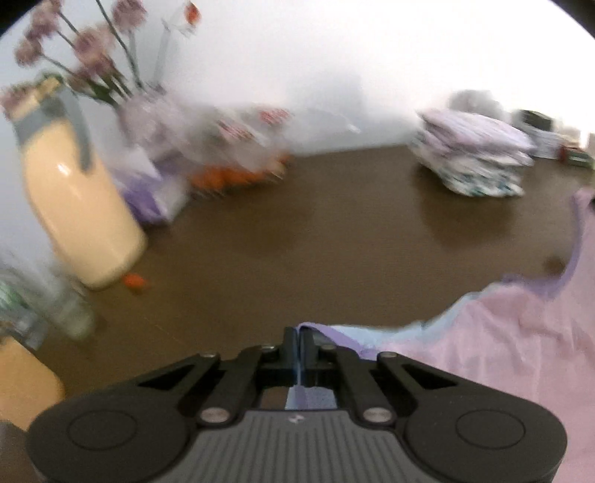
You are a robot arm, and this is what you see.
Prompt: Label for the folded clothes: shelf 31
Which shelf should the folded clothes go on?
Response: The folded clothes should go on shelf 31.

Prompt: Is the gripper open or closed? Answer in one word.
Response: Closed

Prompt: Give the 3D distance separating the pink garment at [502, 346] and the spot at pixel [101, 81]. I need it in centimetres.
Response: roughly 68.1 cm

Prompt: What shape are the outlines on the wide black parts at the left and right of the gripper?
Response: Round, like ovals

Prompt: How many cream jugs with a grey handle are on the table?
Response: Just one

